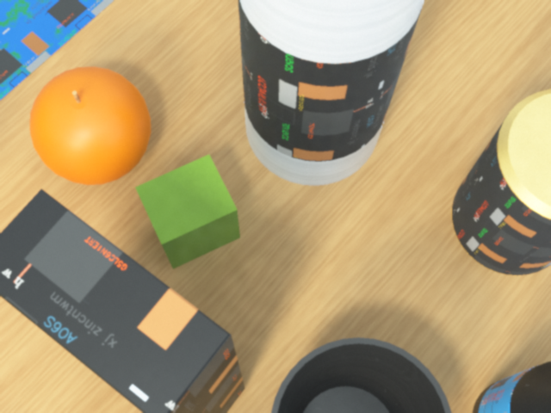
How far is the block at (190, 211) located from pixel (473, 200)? approximately 0.158 m
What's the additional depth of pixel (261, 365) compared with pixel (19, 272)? approximately 0.174 m
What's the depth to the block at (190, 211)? approximately 0.427 m
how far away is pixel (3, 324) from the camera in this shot approximately 0.459 m
